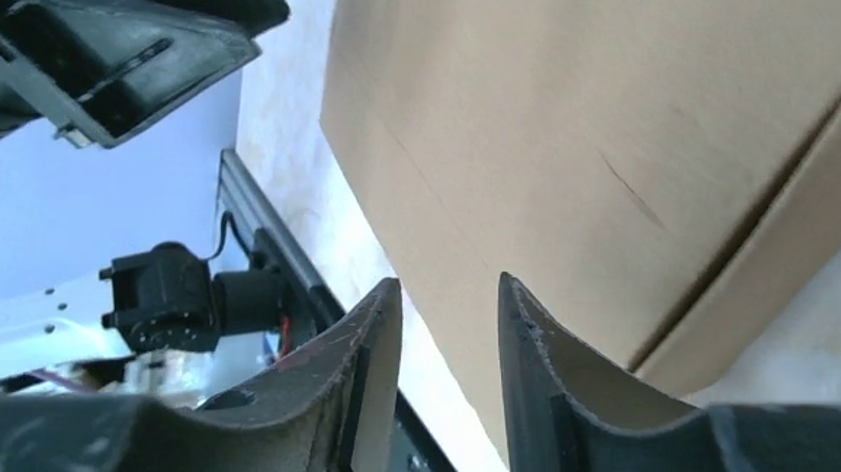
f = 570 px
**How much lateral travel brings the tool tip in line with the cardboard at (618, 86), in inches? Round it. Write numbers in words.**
Two inches right.

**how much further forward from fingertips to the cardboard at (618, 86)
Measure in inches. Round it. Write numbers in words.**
Two inches.

